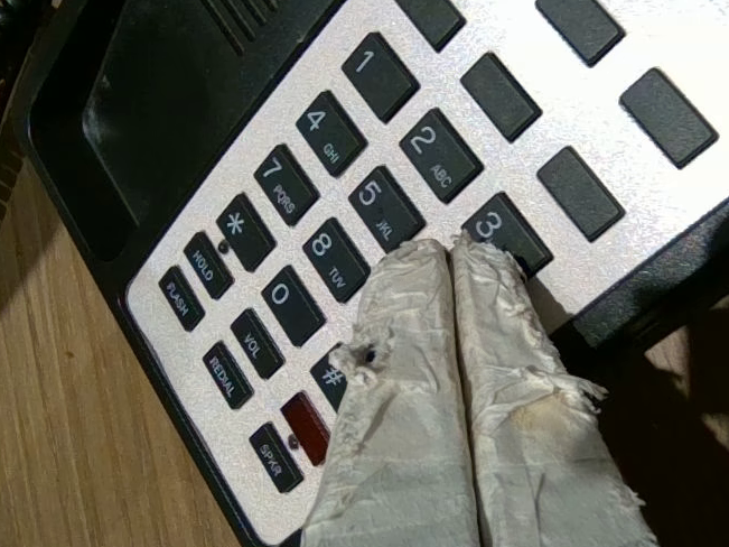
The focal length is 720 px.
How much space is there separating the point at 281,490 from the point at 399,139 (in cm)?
7.9

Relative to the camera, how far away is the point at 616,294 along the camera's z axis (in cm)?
11.7

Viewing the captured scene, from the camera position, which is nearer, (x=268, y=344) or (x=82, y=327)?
(x=268, y=344)

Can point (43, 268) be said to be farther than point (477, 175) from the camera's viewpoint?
Yes

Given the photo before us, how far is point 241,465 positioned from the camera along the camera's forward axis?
16.5 centimetres

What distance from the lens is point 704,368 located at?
15.1 cm

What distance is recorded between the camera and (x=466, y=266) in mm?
113

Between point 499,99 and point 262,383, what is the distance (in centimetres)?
7.8

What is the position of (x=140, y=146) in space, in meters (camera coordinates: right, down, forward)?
(-0.059, -0.033, 0.191)

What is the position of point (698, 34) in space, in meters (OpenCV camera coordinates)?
(0.050, -0.036, 0.110)

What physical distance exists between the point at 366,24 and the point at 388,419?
85 mm

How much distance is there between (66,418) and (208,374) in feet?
0.342

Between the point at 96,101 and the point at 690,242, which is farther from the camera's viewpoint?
the point at 96,101

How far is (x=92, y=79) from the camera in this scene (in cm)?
20.4

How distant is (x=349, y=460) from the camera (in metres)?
0.082

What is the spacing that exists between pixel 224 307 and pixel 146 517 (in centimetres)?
10.0

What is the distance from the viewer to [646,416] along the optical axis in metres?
0.157

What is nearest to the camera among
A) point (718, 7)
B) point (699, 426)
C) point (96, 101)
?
point (718, 7)

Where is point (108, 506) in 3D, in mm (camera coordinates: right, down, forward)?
(-85, 76, 235)

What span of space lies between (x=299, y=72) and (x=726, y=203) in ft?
0.279

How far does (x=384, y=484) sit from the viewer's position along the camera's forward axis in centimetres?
7.8

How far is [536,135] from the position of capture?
123 mm

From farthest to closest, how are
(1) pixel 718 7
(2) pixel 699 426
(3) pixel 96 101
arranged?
(3) pixel 96 101 → (2) pixel 699 426 → (1) pixel 718 7
